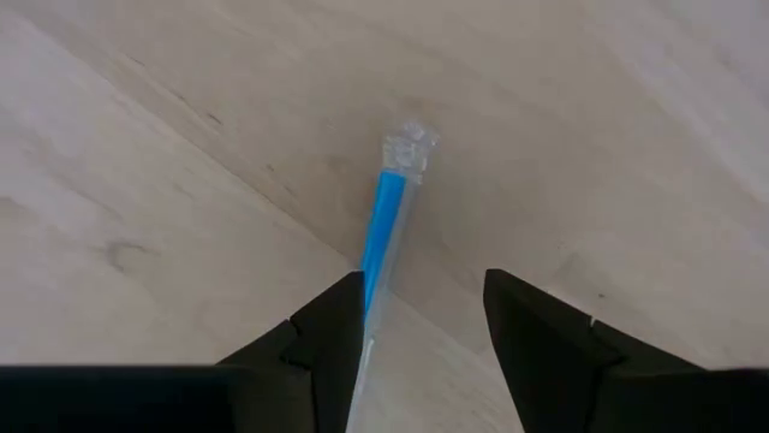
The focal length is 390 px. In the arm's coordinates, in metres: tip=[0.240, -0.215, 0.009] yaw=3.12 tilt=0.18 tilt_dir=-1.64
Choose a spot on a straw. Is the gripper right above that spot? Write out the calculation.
Straw: at (385, 223)
Going straight down, the gripper lands at: (419, 273)
Gap right in the picture: about -0.011 m
Gap up in the picture: about 0.016 m
Picture right, in the arm's axes = (cos(yaw), sin(yaw)) = (cos(3.12), sin(3.12)) = (-1.000, 0.022)
Picture up, in the arm's axes = (-sin(yaw), cos(yaw)) = (-0.022, -1.000)
Move = gap right * picture right + gap up * picture up = -0.011 * (-1.000, 0.022) + 0.016 * (-0.022, -1.000) = (0.011, -0.016) m
Goal = tip + move = (0.240, -0.215) + (0.011, -0.016) = (0.251, -0.231) m
Length of the move = sqrt(0.011^2 + (-0.016)^2) = 0.019 m
Lined up (within 0.02 m)? 0.019 < 0.02, so yes
